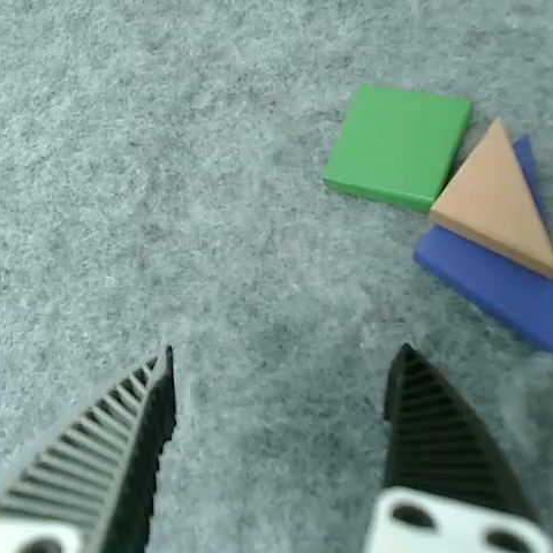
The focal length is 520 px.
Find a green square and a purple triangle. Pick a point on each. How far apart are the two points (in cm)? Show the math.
Green square: pixel (400, 138), depth ≈ 16.3 cm
Purple triangle: pixel (520, 296), depth ≈ 13.9 cm
Difference in the image plane ≈ 5.4 cm
Depth difference = 16.3 − 13.9 = 2.4 cm
Distance = √(difference in the image plane² + depth difference²) = √(5.4² + 2.4²) = 5.9 cm
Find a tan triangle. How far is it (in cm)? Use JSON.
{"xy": [486, 204], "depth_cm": 14.2}
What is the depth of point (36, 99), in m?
0.228
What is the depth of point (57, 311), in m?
0.189
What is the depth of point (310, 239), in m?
0.168
